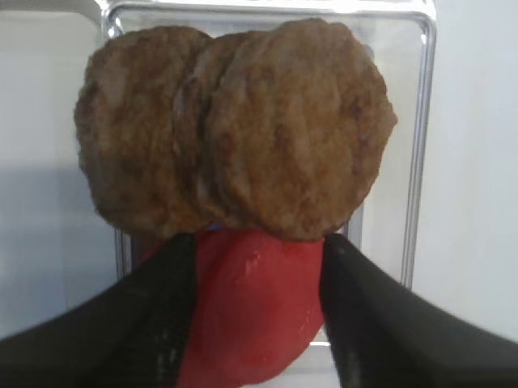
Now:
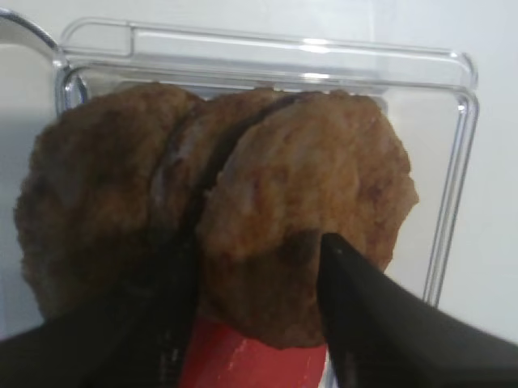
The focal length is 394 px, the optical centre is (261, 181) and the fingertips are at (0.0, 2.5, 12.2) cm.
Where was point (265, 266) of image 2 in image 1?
[261, 154]
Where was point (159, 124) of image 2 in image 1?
[178, 54]
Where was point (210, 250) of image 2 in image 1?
[215, 133]
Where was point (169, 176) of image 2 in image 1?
[187, 93]
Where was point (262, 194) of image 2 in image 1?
[253, 88]
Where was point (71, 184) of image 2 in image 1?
[114, 89]
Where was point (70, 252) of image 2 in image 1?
[116, 145]
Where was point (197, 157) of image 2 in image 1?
[208, 77]
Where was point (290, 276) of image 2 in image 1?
[282, 167]
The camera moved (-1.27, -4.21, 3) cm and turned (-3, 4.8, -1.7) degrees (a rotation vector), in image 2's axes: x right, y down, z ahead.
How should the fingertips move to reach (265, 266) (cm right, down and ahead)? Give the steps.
Same point in image 1: (261, 154)
Lens distortion: small
With the camera's turn undone = (261, 154) rotated by (3, -4.8, 1.7) degrees = (229, 133)
Disparity in y = 133 - 266 = -133 px
Pixels from centre = 133 - 181 = -48 px
Depth = (focal length * move down - pixels from centre * move ahead) / disparity = (394 * (-4.21) - (-48) * 3) / (-133) = (-1658.74 - (-144)) / (-133) = -1514.74 / (-133) = 11.4 cm
Right of the camera = (x - centre x) * depth / focal length = (265 - 261) * 11.4 / 394 = 0.1 cm
Down from the camera = (y - centre y) * depth / focal length = (266 - 181) * 11.4 / 394 = 2.5 cm
From the fingertips = (right, down, depth) - fingertips = (0.1, 2.5, 11.4) - (0.0, 2.5, 12.2) = (0.1, 0.0, -0.8) cm
Between the fingers? yes
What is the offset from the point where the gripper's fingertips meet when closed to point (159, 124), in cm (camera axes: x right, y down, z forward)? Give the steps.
Same point in image 1: (178, 54)
Lens distortion: small
With the camera's turn undone = (178, 54) rotated by (3, -4.8, 1.7) degrees = (145, 25)
Disparity in y = 25 - 124 = -99 px
Pixels from centre = 25 - 181 = -156 px
Depth = (focal length * move down - pixels from centre * move ahead) / disparity = (394 * (-4.21) - (-156) * 3) / (-99) = (-1658.74 - (-468)) / (-99) = -1190.74 / (-99) = 12.0 cm
Right of the camera = (x - centre x) * depth / focal length = (159 - 261) * 12.0 / 394 = -3.1 cm
Down from the camera = (y - centre y) * depth / focal length = (124 - 181) * 12.0 / 394 = -1.7 cm
From the fingertips = (right, down, depth) - fingertips = (-3.1, -1.7, 12.0) - (0.0, 2.5, 12.2) = (-3.1, -4.2, -0.2) cm
Between the fingers? no
